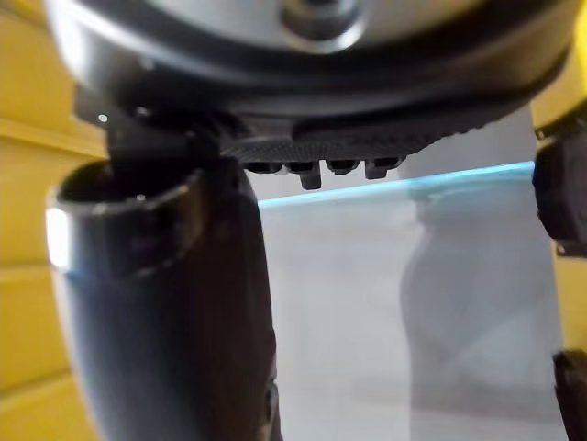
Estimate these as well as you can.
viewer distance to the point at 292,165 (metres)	0.103
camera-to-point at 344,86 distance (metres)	0.071
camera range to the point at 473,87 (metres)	0.066
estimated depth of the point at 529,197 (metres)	0.126
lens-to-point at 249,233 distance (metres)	0.054
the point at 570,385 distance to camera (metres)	0.098
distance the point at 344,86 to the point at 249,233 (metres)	0.046
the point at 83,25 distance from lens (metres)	0.039
